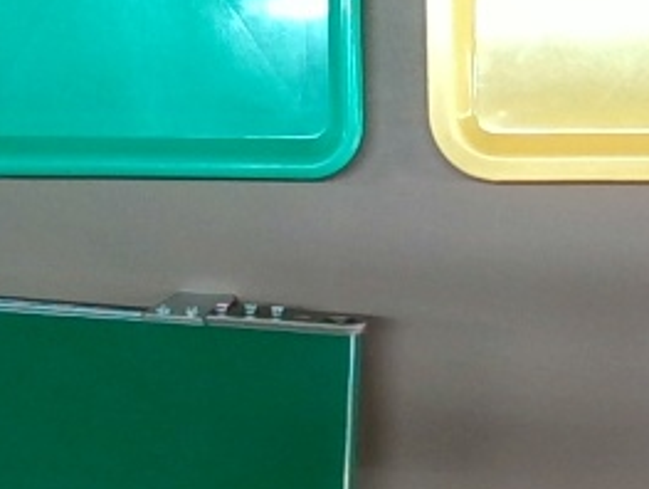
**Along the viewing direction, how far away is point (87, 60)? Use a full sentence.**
Point (87, 60) sits 578 millimetres from the camera.

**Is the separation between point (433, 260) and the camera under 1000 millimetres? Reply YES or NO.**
YES

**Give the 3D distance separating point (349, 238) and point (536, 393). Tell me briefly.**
Straight-line distance, point (349, 238) to point (536, 393): 143 millimetres.

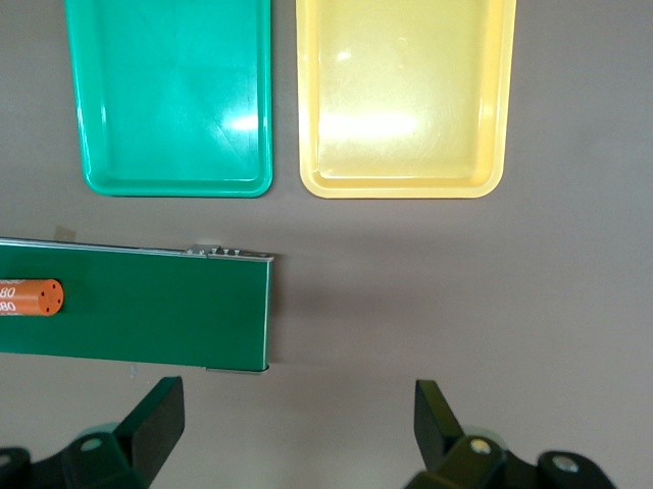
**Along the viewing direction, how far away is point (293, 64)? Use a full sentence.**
Point (293, 64) sits 512 millimetres from the camera.

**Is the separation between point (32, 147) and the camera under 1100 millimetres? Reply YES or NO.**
YES

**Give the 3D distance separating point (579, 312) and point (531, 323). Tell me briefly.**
Straight-line distance, point (579, 312) to point (531, 323): 71 millimetres.

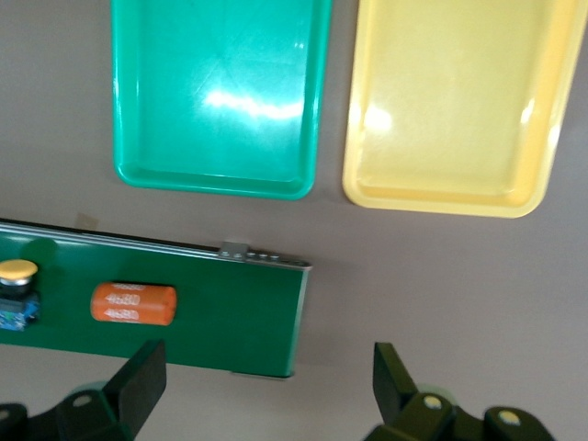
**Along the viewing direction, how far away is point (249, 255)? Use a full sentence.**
Point (249, 255) sits 439 millimetres from the camera.

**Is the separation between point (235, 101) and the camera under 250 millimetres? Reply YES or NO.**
NO

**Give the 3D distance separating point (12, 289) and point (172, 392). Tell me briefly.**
Straight-line distance, point (12, 289) to point (172, 392): 264 millimetres.

